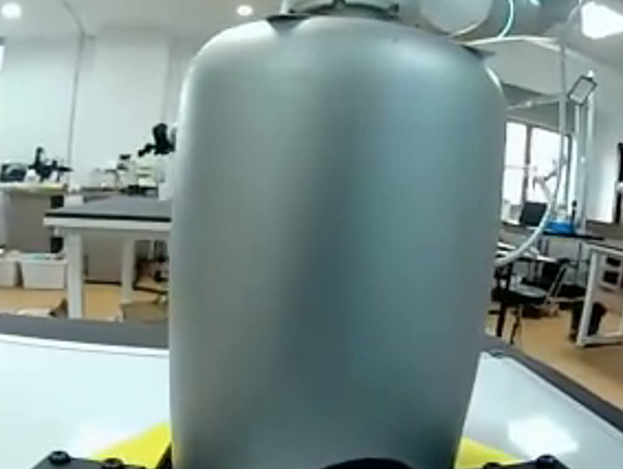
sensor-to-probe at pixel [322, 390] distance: 6 cm.
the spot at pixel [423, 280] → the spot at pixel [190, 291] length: 4 cm.
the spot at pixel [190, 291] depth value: 7 cm.
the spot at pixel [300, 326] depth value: 6 cm.
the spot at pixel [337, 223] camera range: 6 cm.
